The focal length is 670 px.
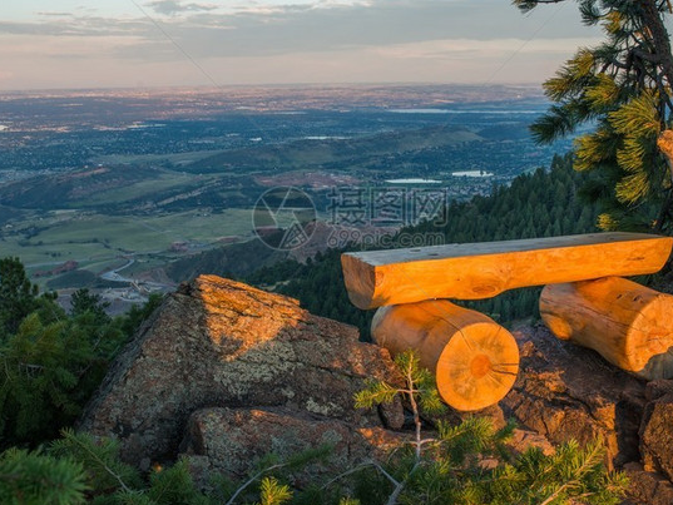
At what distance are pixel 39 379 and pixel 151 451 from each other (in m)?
0.79

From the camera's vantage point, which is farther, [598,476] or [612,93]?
[612,93]

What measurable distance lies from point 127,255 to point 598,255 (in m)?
59.8

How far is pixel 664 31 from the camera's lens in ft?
21.6

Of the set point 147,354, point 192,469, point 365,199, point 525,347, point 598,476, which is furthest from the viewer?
point 365,199

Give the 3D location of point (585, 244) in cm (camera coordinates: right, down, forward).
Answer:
(198, -6, 530)

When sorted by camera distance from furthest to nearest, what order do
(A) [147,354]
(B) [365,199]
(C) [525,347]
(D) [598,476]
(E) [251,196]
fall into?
1. (E) [251,196]
2. (B) [365,199]
3. (C) [525,347]
4. (A) [147,354]
5. (D) [598,476]

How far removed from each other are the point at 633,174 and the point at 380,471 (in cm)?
471

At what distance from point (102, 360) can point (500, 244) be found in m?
3.09

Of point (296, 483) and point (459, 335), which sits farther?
point (459, 335)

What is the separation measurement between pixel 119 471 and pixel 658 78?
6.34 meters

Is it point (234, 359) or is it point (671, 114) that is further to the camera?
point (671, 114)

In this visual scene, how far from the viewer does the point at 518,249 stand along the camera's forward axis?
16.7ft

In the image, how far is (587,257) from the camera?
531 centimetres

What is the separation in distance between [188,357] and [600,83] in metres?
4.93

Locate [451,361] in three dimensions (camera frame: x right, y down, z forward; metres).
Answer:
(0.79, 0.75, 4.65)

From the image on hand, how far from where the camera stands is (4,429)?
4.00m

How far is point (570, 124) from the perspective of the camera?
23.3ft

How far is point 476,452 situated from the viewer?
3.51 m

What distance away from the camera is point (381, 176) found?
63.4 m

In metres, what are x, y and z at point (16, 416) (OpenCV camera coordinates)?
(-1.87, 0.96, 4.02)

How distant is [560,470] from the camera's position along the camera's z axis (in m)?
2.69

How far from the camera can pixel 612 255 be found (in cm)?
539
